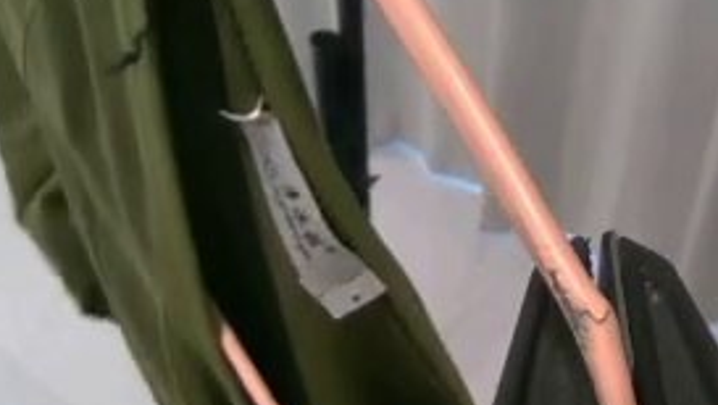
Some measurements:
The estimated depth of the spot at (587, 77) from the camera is 138cm.
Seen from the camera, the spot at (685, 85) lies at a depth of 124cm.
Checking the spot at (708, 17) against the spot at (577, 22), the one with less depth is the spot at (708, 17).
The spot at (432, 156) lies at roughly 173cm from the camera.
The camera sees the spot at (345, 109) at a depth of 76cm.
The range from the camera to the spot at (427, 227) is 163cm.
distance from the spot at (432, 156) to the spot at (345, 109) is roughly 98cm
